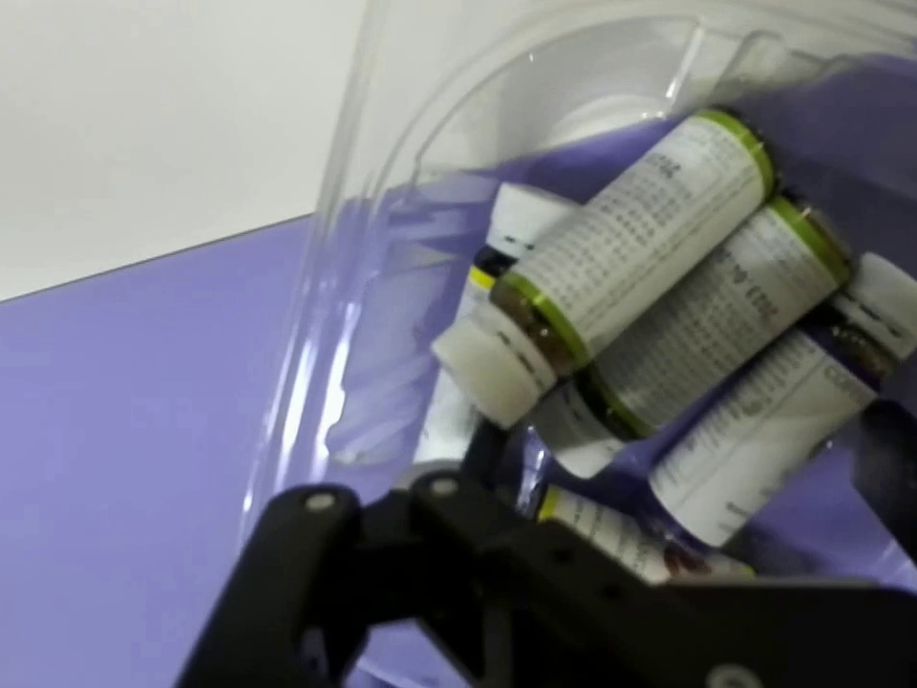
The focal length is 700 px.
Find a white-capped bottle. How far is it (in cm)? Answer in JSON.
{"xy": [811, 383], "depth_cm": 14.6}
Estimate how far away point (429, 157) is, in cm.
16.9
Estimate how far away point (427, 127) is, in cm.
16.7
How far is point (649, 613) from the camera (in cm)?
8.0
